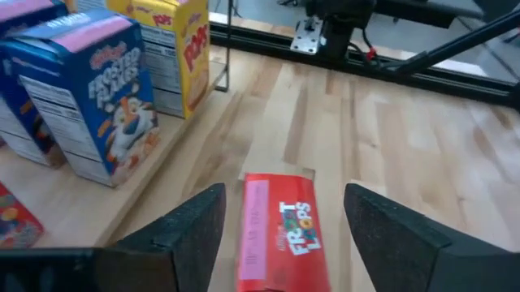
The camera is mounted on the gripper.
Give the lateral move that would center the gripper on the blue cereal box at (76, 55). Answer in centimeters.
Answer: 11.7 to the left
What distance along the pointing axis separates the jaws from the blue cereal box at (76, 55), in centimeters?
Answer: 6.3
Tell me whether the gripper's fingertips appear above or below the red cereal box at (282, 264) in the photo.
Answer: above
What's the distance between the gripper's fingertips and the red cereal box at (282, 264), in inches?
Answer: 1.3
